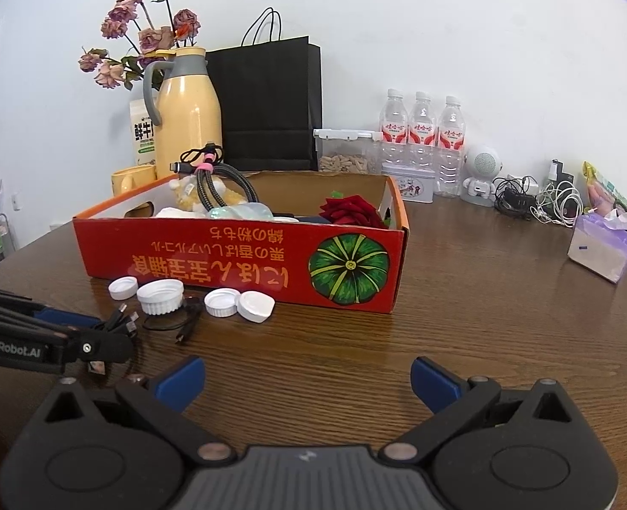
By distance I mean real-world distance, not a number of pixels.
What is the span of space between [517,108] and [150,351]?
2.655ft

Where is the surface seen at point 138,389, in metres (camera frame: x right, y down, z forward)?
(-0.050, 0.037, 0.074)

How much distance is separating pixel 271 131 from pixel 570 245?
58.9 cm

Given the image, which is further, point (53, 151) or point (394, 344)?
point (53, 151)

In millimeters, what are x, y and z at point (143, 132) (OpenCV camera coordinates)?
(-388, -290, 617)

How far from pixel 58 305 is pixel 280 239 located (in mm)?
245

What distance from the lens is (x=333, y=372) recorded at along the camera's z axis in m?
0.188

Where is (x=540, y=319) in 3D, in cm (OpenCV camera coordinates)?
(21.3, 5.4, 23.6)

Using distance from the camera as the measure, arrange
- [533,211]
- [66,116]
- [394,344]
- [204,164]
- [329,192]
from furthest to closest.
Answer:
[66,116] → [533,211] → [329,192] → [204,164] → [394,344]

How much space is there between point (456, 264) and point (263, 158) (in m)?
0.467

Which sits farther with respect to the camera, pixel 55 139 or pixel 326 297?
pixel 55 139

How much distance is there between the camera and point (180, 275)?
0.265 metres

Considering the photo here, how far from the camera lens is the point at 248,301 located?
0.237 metres

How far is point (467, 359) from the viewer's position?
195 millimetres

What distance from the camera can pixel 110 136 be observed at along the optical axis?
2.745 feet

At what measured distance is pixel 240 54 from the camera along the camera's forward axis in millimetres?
581

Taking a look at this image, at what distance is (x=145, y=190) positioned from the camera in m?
0.390

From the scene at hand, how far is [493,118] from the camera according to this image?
0.594 m

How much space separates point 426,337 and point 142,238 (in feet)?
0.825

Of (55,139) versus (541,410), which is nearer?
(541,410)

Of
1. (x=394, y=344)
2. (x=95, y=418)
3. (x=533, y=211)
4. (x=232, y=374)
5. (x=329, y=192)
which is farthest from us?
(x=533, y=211)

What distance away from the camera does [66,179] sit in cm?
95.3

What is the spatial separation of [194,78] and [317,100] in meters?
0.258
